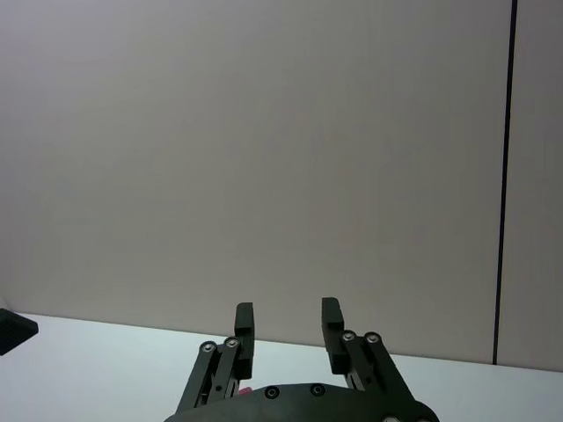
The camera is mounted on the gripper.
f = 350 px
Question: Please tell me the depth of the surface at (383, 211) as seen from the camera. Measure in inches. Answer in JSON.
Answer: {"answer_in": 16}

Question: More than 9.8in between the camera and the surface at (292, 206)? Answer in JSON.
Answer: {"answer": true}

Question: Let me know the depth of the surface at (288, 323). Measure in inches. Answer in JSON.
Answer: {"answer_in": 21}

Question: How far does the surface at (461, 146) lie from the point of view of this shot? Measure in inches. Answer in JSON.
Answer: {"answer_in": 14}

Question: Report the depth value at the surface at (81, 17). Measure in inches. Answer in JSON.
Answer: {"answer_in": 17}

